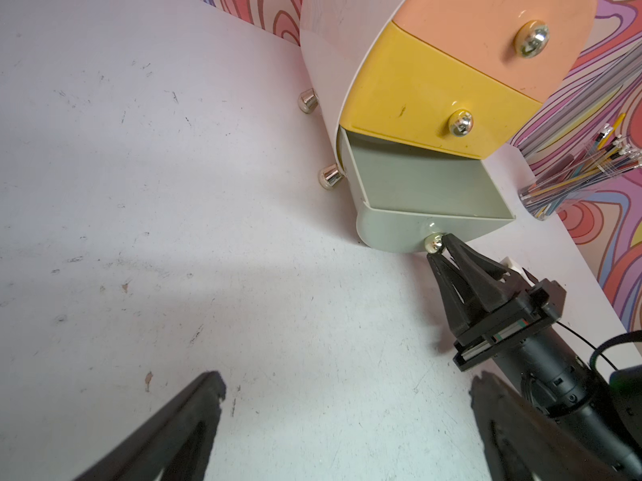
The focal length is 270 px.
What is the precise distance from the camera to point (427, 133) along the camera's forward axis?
25.3 cm

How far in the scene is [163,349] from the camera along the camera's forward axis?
19.5 centimetres

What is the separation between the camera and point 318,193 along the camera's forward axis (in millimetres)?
318

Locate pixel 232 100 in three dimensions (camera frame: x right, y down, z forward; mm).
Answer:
(-105, -159, 333)

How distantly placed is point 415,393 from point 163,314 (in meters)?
0.224

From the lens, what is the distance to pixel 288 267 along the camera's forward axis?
259 millimetres

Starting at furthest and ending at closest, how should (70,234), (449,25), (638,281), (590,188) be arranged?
(638,281)
(590,188)
(70,234)
(449,25)

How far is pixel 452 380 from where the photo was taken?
0.272 metres

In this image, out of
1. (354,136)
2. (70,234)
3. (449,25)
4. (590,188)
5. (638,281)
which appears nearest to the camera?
(449,25)

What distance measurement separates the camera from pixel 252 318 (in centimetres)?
22.6

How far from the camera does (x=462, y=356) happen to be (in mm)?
254

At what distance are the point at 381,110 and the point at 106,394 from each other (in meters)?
0.266

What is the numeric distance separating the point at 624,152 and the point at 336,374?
587 millimetres

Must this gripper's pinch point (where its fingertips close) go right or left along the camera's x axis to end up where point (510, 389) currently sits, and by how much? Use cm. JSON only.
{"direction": "right", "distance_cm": 4.9}

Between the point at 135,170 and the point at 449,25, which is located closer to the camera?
the point at 449,25

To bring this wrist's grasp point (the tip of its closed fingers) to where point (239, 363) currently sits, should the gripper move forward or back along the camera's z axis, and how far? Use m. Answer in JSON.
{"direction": "forward", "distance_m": 0.113}

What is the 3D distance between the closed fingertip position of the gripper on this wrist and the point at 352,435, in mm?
153

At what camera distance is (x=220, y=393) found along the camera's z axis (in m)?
0.191

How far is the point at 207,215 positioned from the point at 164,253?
0.152 feet

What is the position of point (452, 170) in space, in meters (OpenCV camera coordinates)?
(0.154, -0.077, 0.301)

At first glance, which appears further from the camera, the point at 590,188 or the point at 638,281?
the point at 638,281

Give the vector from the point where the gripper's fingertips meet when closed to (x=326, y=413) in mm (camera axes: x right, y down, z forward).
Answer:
(-4, 78, 118)

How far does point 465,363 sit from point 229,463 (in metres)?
0.207

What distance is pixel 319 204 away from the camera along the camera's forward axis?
1.021 ft

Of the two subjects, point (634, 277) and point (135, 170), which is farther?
point (634, 277)

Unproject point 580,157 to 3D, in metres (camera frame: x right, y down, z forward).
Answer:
(0.498, -0.149, 0.469)

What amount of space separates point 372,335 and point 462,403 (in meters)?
0.115
